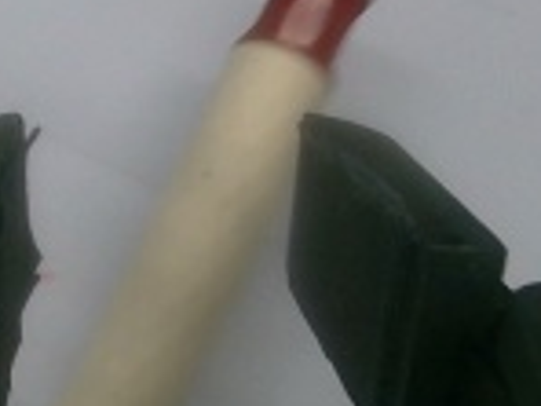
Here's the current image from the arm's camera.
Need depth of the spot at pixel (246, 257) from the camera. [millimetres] 181 millimetres
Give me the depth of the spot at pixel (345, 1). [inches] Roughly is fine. 8 inches
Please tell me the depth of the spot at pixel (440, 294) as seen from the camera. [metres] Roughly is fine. 0.08 metres
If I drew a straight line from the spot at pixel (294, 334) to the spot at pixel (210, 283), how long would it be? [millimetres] 28 millimetres
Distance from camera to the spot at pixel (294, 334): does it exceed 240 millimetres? no
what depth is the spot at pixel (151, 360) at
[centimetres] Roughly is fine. 16 centimetres
